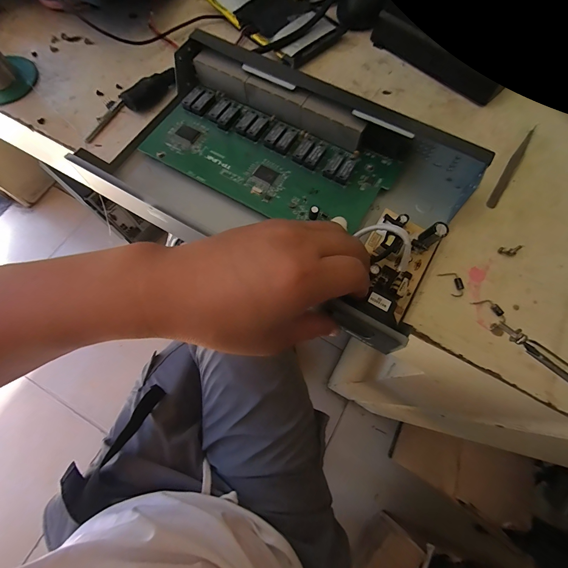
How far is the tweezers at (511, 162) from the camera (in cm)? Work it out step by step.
Edge pixels: (533, 127), (489, 208)
True size across the view: about 8.6 cm
Size in pixels = sqrt((533 - 489)^2 + (208 - 127)^2) = 92 px
Focal length: about 300 px
Distance from the camera = focal length * true size / size in pixels = 300 * 8.6 / 92 = 28.0 cm
